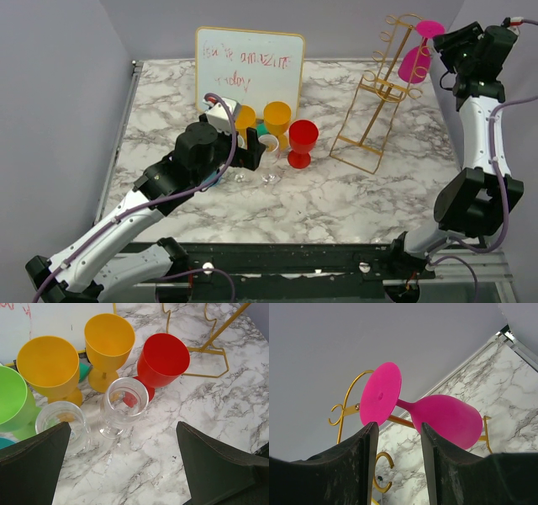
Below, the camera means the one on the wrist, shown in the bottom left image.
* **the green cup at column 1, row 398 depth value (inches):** 11
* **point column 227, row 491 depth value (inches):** 3
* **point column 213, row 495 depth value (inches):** 3
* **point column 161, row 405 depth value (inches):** 18
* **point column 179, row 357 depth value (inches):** 13
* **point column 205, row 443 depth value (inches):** 4
